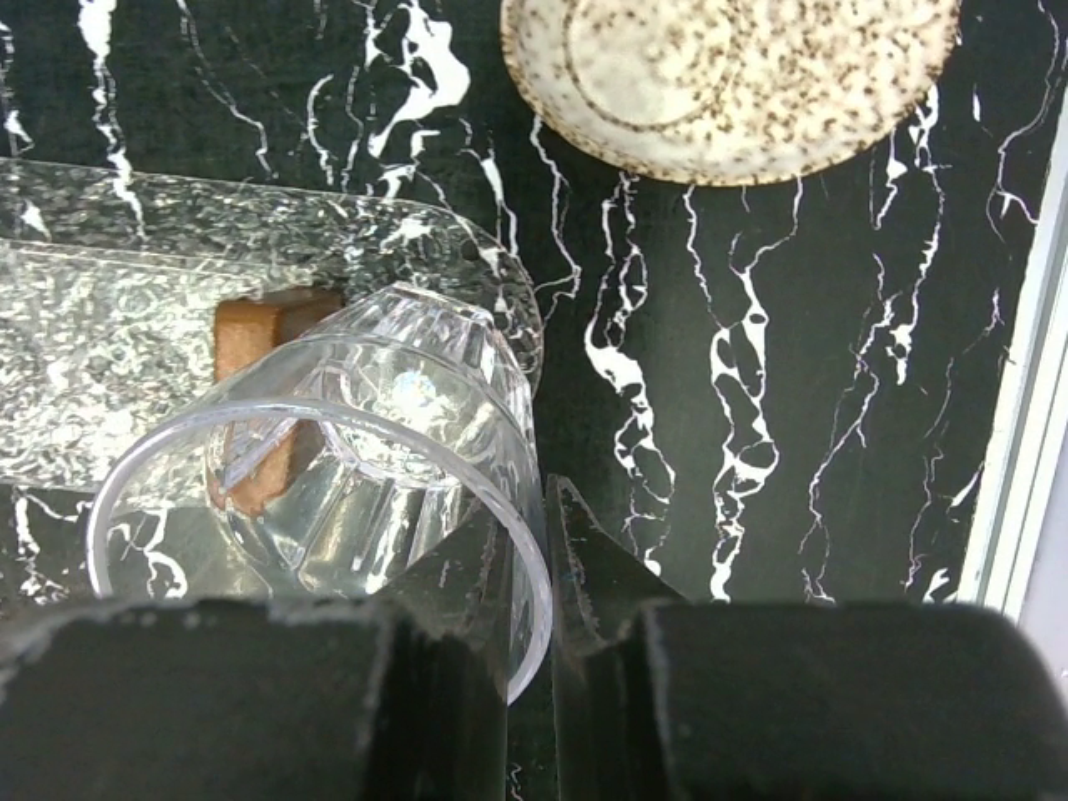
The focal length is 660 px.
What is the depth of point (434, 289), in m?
0.272
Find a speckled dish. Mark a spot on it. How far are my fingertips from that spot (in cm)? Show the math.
Where the fingertips would meet: pixel (532, 492), depth ≈ 14.9 cm
Speckled dish: pixel (718, 92), depth ≈ 25.5 cm
Ahead = object depth − fingertip depth = 25.5 − 14.9 = 10.6 cm
Right of the fingertips ≈ 7.2 cm
Down from the fingertips ≈ -14.3 cm
Total distance = √(ahead² + right² + down²) = √(10.6² + 7.2² + (-14.3)²) = 19.2 cm
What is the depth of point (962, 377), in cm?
29.3
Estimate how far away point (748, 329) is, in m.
0.283
